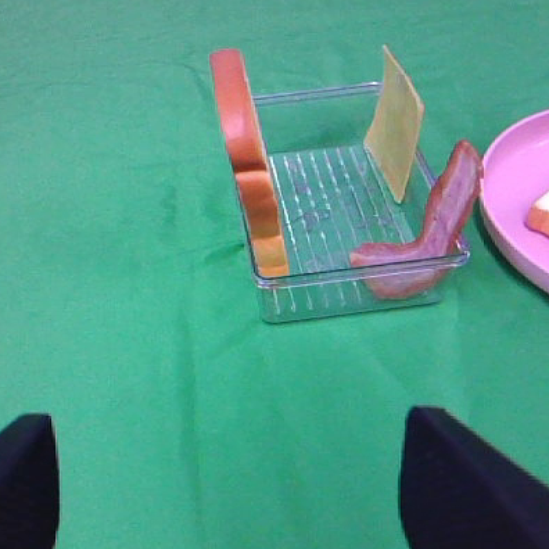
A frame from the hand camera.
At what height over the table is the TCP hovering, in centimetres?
24.5 cm
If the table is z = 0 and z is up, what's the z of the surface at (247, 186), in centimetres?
9.1 cm
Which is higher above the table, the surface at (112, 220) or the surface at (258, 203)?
The surface at (258, 203)
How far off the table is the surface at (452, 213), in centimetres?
5.7 cm
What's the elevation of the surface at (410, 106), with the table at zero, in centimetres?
7.6 cm
